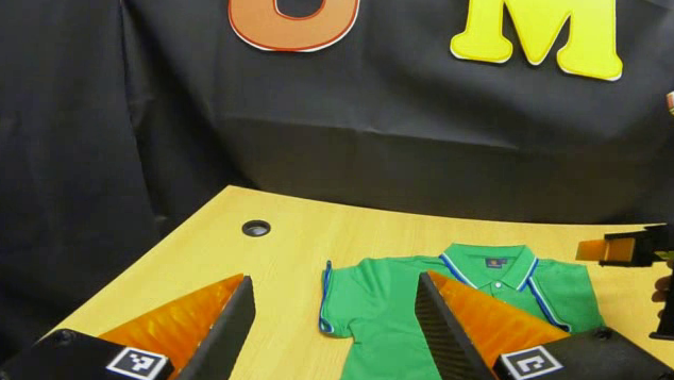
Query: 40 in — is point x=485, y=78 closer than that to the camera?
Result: Yep.
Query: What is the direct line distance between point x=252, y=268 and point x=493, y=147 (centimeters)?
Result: I get 46.9 cm.
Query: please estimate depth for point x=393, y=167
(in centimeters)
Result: Approximately 62.8 cm.
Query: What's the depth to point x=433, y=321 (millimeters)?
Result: The depth is 123 mm.
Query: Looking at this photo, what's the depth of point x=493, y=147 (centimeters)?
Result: The camera is 56.2 cm from point x=493, y=147.
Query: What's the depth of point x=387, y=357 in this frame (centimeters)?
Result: Point x=387, y=357 sits about 35.2 cm away.
